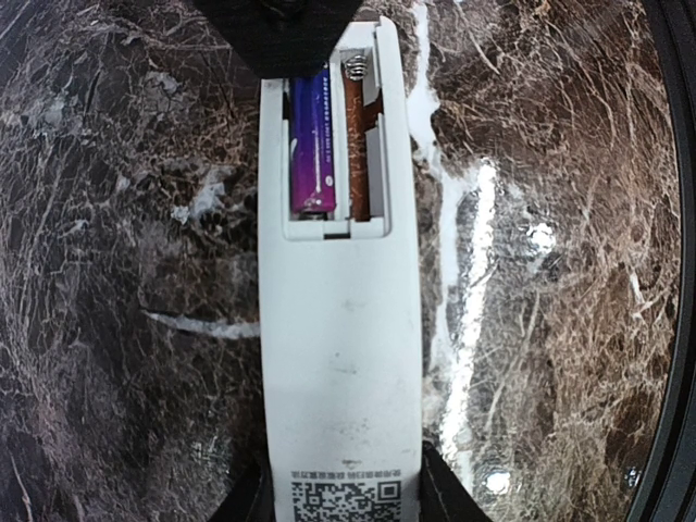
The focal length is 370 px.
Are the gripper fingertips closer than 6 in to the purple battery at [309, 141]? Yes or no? yes
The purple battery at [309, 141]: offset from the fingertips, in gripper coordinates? left: 0.4 in / up: 3.1 in / forward: 1.0 in
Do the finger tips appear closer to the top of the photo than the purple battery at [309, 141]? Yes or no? no
